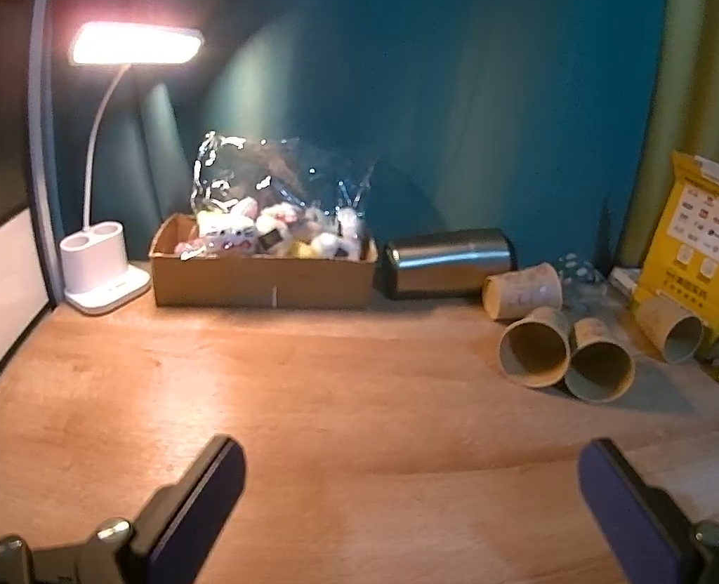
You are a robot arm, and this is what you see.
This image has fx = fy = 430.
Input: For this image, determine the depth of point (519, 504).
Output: 27.3 centimeters
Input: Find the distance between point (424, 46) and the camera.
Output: 46.7 centimeters
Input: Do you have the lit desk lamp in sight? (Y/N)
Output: Y
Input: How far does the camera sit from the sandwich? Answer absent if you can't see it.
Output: absent
